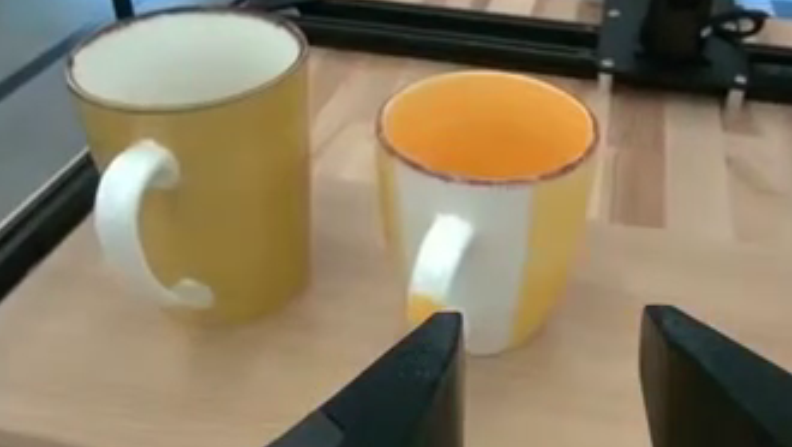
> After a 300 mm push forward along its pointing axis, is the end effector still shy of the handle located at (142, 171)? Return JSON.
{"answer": false}
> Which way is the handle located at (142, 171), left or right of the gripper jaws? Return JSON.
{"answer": "left"}
